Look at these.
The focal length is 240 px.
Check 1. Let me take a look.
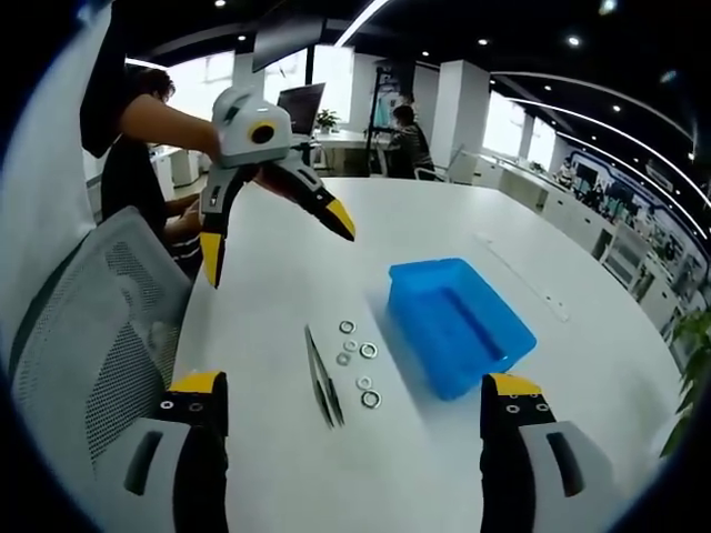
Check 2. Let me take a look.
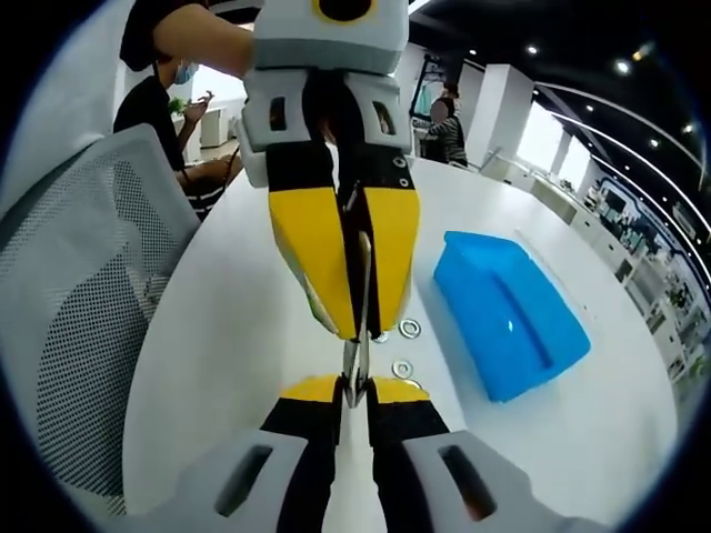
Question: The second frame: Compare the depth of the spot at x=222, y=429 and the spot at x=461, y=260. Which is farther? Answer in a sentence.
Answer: Seen from the camera, of the spot at x=222, y=429 and the spot at x=461, y=260 the further one is the spot at x=461, y=260.

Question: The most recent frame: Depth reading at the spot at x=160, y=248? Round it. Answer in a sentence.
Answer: The distance from the camera to the spot at x=160, y=248 is 19 cm.

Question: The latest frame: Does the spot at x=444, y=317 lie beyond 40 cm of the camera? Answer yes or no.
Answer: no

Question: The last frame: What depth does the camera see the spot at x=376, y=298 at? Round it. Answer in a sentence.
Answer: The spot at x=376, y=298 has a depth from the camera of 7 cm.

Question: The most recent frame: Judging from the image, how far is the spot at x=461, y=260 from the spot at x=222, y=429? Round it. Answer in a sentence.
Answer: The distance from the spot at x=461, y=260 to the spot at x=222, y=429 is 23 cm.

